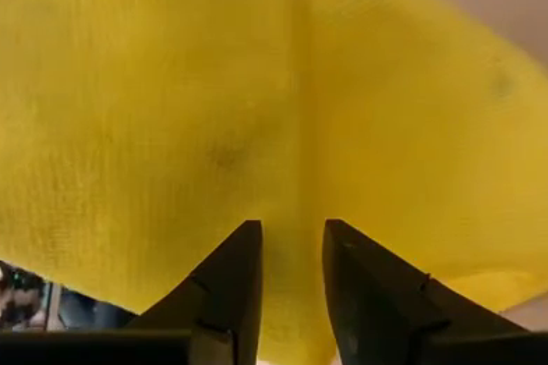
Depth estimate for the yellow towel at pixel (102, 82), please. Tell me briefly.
The depth of the yellow towel at pixel (102, 82) is 117mm.
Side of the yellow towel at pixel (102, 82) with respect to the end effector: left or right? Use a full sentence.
With the gripper as reference, the yellow towel at pixel (102, 82) sits to the left.
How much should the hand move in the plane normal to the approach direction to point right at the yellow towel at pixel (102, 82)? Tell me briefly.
Move 49mm left and 37mm up.
